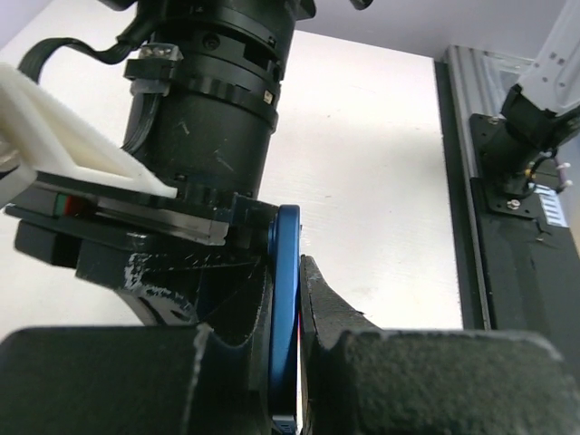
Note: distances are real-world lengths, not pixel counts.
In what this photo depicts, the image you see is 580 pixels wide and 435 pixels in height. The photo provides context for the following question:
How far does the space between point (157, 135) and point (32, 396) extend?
0.376 ft

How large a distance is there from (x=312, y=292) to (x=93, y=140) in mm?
77

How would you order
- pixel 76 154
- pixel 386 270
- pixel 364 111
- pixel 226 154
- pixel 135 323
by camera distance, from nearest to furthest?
pixel 76 154, pixel 226 154, pixel 135 323, pixel 386 270, pixel 364 111

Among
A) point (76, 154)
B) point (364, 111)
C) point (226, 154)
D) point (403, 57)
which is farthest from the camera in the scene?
point (403, 57)

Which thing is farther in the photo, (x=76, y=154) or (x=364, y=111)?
(x=364, y=111)

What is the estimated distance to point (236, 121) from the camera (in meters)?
0.140

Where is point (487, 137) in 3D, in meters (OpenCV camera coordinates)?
(0.306, -0.135, 0.554)

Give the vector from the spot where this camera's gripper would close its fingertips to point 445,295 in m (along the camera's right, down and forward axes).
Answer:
(0.177, 0.066, 0.257)

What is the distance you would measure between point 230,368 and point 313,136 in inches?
19.42

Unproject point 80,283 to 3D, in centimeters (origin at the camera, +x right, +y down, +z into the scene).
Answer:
(-22.0, 6.2, 36.5)

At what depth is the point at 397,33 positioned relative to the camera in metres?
0.686

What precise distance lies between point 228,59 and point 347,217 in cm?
33.3

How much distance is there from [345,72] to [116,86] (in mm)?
369

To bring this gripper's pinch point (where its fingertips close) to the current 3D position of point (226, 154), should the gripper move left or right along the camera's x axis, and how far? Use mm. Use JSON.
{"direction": "left", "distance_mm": 24}

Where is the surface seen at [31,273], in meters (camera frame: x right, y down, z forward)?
(-0.273, 0.052, 0.367)

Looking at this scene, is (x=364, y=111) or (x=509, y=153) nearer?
(x=509, y=153)

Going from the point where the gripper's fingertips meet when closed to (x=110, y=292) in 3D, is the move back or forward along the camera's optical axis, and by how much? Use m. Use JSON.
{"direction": "forward", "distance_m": 0.215}

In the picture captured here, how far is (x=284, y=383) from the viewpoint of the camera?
0.302 feet

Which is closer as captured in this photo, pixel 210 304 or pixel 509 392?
pixel 509 392

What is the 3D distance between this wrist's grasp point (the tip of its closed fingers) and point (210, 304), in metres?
0.039

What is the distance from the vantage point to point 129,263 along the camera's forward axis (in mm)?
114

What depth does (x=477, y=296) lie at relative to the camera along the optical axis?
414 mm

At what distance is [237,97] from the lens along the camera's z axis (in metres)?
0.136

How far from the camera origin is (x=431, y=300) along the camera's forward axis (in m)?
0.401

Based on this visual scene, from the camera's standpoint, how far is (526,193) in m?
0.494

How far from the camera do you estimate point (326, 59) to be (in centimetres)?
62.4

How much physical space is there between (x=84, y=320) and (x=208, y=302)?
0.264 metres
